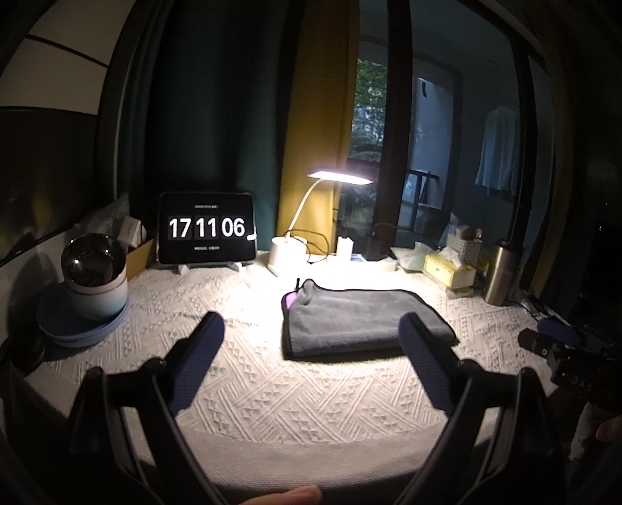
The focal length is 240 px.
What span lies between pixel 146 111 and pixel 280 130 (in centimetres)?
38.3

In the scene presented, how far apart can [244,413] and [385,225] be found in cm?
71.3

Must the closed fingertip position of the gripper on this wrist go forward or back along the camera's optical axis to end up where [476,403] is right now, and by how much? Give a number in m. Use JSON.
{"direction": "back", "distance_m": 0.082}

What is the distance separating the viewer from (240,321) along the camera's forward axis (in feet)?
1.221

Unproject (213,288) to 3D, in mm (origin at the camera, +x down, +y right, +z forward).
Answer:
(77, -197, 458)

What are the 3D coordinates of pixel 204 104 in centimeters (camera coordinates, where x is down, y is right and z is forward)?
(-37.4, -26.7, 48.4)

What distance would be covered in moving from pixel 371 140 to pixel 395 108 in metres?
0.173

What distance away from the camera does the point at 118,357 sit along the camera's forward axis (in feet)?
0.743

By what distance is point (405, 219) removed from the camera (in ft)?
8.210

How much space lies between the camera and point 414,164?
2616mm

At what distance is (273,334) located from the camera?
35.7 centimetres

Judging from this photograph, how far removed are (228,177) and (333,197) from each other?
282mm

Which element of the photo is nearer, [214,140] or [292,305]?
[292,305]

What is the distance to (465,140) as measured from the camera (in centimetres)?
184.4

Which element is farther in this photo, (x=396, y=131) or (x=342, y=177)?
(x=396, y=131)

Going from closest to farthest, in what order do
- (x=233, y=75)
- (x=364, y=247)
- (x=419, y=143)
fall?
(x=233, y=75)
(x=364, y=247)
(x=419, y=143)

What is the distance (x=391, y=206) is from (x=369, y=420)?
0.682 m

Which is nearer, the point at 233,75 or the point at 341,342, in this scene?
the point at 341,342

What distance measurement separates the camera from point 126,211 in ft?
1.323

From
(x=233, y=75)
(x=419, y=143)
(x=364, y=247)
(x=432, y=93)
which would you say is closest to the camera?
(x=233, y=75)

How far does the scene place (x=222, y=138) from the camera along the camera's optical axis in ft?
1.760

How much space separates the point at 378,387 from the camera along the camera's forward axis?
267 millimetres

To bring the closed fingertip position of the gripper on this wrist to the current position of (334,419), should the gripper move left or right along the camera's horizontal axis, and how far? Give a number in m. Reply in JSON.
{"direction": "right", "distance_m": 0.029}

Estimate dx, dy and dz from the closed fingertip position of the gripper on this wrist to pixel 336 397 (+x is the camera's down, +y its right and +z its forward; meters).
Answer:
(0.145, 0.033, 0.120)

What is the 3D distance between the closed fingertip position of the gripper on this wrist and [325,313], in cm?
29.5

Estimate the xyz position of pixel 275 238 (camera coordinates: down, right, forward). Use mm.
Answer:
(-30, -84, 589)

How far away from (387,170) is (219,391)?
0.762 m
